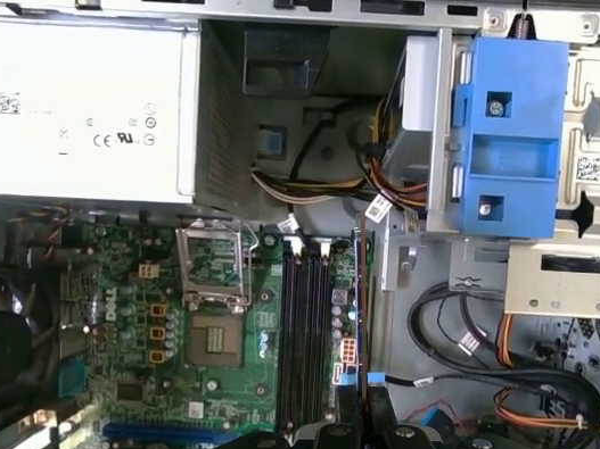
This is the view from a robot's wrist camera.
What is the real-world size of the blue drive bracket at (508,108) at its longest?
Somewhere around 81 mm.
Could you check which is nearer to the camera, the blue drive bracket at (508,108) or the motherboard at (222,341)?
That would be the blue drive bracket.
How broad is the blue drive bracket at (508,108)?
Around 42 mm, I'd say.
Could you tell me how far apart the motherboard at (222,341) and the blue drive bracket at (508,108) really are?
Approximately 257 mm.
